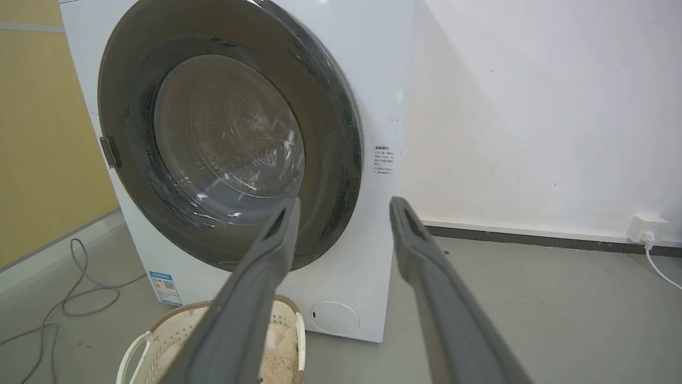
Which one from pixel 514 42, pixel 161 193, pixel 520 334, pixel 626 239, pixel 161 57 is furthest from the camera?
pixel 626 239

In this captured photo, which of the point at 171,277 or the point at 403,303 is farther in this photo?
the point at 403,303

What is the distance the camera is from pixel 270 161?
1.700ft

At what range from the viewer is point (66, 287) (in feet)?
2.562

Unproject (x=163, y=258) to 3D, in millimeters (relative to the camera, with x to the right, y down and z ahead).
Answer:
(-424, 164, 615)

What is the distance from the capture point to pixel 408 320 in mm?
686

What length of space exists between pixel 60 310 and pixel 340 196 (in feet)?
3.035

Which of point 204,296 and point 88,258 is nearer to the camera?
point 204,296

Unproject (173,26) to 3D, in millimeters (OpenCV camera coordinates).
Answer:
(-233, -227, 352)

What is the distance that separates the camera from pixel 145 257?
0.629m

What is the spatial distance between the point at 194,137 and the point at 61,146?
771 mm

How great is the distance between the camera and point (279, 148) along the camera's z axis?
50.2 cm

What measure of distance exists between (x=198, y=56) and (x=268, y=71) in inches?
5.19

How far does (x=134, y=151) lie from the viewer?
1.562 feet

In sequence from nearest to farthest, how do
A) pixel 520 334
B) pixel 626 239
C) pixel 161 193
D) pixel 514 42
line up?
pixel 161 193
pixel 520 334
pixel 514 42
pixel 626 239

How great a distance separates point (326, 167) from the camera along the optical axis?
39.1 centimetres

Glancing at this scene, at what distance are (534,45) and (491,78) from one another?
133 mm

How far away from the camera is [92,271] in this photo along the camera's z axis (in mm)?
849

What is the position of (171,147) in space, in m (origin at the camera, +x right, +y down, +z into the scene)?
(-0.337, -0.085, 0.512)

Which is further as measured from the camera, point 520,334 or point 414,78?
point 414,78

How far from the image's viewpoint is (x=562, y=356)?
1.910 feet

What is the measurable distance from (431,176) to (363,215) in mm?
541

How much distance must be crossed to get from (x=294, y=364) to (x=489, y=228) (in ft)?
2.691
